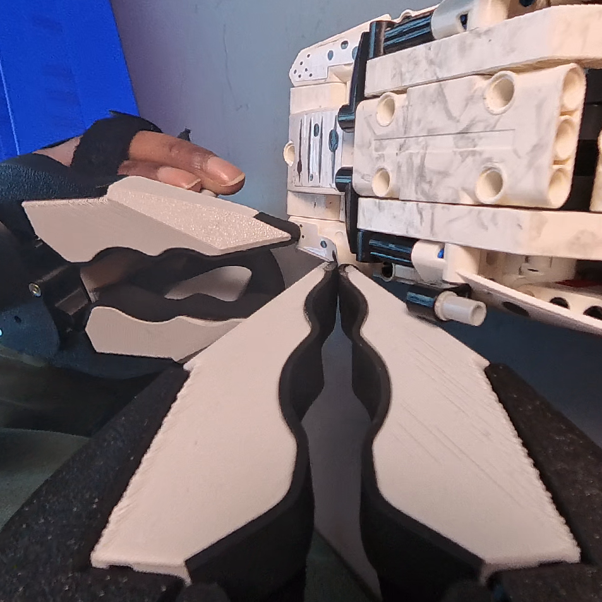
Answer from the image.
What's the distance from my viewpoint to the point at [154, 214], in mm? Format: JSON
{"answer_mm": 174}
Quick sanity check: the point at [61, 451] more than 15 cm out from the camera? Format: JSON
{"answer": true}
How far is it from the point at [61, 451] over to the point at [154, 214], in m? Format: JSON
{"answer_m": 0.256}
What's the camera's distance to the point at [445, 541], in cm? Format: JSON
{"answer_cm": 6.3}
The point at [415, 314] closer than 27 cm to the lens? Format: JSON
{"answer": true}
